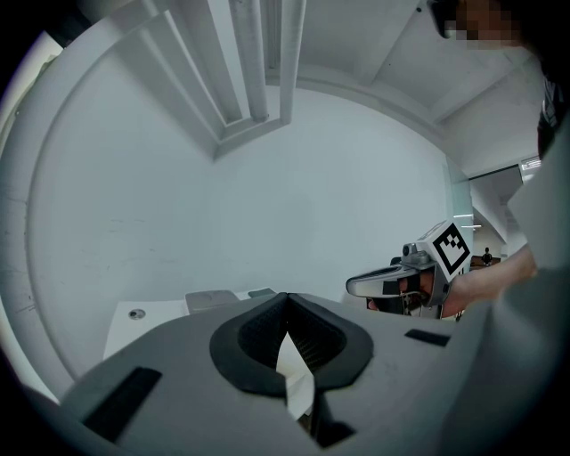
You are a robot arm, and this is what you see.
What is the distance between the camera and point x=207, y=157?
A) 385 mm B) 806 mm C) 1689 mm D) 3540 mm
B)

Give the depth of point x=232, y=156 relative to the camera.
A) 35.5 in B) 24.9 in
A)

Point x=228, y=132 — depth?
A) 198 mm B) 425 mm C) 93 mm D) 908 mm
D)

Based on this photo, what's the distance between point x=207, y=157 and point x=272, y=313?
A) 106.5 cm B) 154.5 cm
A)

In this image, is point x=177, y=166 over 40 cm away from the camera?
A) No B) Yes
B)

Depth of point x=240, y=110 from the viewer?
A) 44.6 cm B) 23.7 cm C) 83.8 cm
C)

